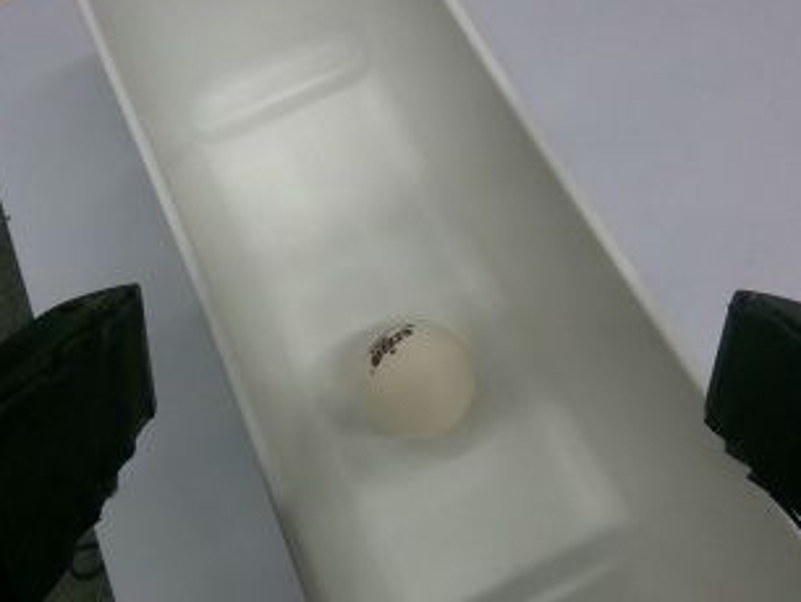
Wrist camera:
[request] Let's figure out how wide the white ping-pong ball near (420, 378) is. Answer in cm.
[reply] The white ping-pong ball near (420, 378): about 3.7 centimetres.
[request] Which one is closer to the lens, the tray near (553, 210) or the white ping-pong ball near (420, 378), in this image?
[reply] The tray is closer to the camera.
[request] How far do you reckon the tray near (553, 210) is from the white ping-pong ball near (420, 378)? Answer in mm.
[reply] Around 68 millimetres.
